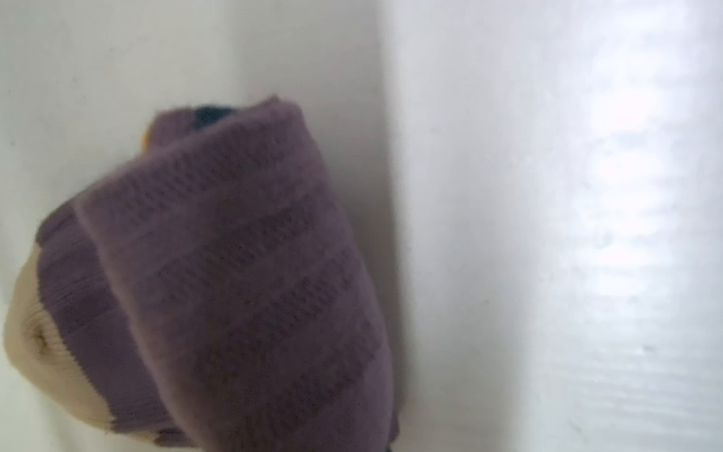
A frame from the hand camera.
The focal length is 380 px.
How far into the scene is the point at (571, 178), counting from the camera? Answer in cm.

7.9 centimeters or so.

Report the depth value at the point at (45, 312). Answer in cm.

The point at (45, 312) sits about 10.3 centimeters away.

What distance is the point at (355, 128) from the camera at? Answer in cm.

8.6 centimeters from the camera.

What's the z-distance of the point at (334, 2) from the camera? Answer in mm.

78 millimeters, roughly.

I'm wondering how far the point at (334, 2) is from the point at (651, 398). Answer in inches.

I get 4.1 inches.

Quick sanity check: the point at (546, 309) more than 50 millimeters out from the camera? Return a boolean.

true

